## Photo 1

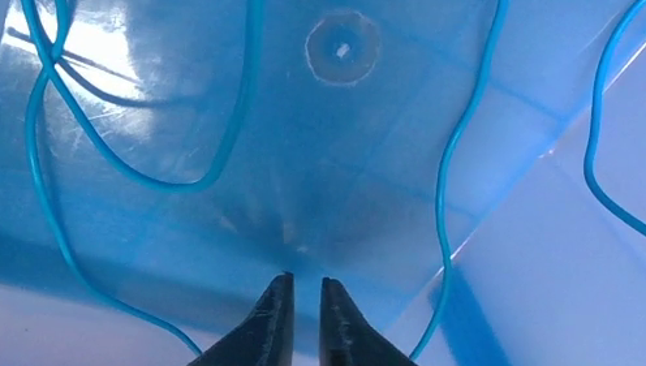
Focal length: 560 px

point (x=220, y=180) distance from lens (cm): 14.4
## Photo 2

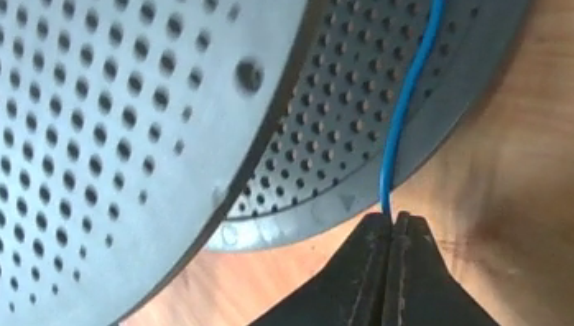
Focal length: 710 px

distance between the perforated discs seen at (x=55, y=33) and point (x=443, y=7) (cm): 7.1
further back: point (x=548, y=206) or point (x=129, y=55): point (x=548, y=206)
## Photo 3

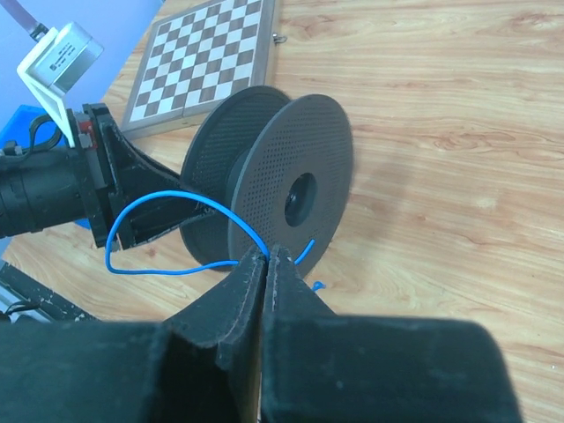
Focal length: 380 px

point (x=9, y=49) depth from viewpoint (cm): 66.3
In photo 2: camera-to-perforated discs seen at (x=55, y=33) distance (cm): 10.6
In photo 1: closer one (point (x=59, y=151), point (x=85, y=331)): point (x=59, y=151)
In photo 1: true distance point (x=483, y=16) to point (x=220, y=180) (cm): 7.5
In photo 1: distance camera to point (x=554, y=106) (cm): 15.1
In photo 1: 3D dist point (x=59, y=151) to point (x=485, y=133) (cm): 10.8
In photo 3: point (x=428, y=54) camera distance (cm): 50.6
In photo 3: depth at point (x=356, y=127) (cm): 50.2
